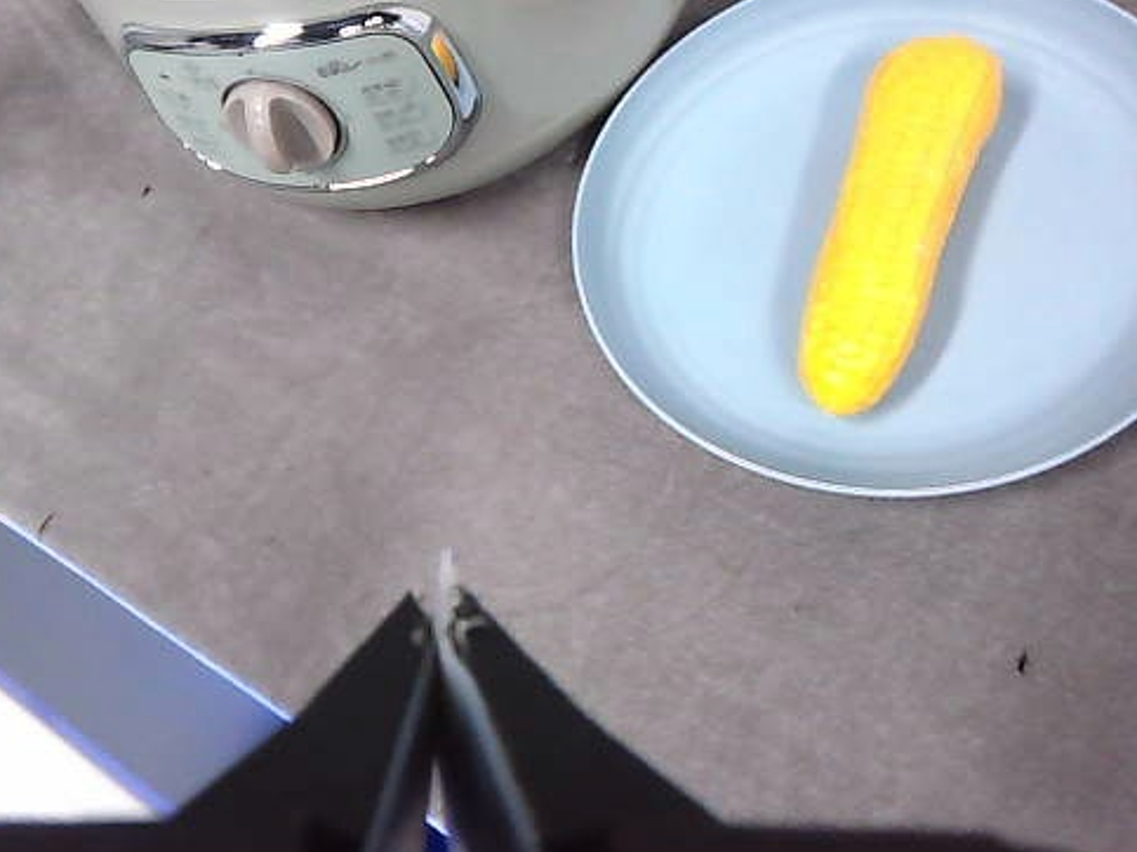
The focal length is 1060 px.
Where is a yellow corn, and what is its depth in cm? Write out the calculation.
Pixel: (931, 107)
Endpoints: (821, 405), (956, 36)
Apparent size = √((956 - 821)² + (405 - 36)²) = 393 px
True size ≈ 13.1 cm
Distance from the camera = focal length × true size / apparent size = 1060 × 13.1 / 393 = 35.3 cm
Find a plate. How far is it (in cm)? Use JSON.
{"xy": [716, 165], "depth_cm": 39.2}
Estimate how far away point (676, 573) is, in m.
0.342
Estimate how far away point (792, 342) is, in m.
0.357
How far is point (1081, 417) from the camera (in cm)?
31.3
